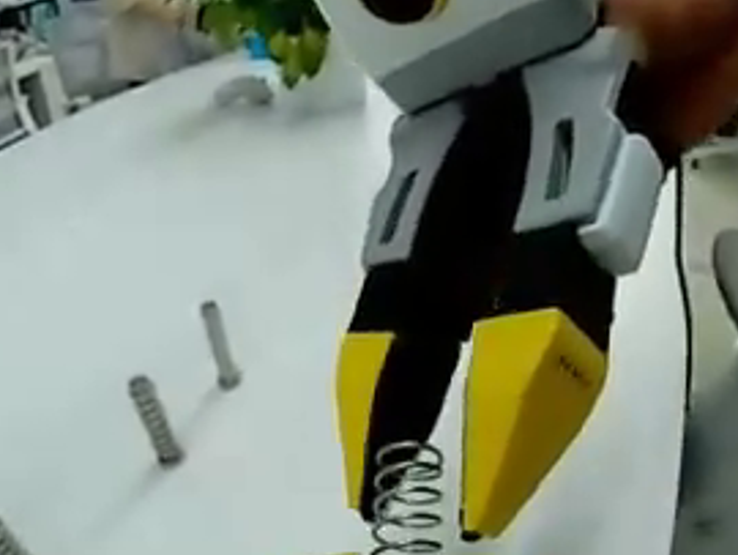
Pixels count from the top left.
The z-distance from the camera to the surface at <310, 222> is 543 millimetres.
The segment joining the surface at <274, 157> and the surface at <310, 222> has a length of 209 millimetres.
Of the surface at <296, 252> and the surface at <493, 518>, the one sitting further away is the surface at <296, 252>.
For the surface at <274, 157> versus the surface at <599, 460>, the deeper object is the surface at <274, 157>.
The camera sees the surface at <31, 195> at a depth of 723 millimetres.
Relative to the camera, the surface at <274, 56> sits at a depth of 773 millimetres.
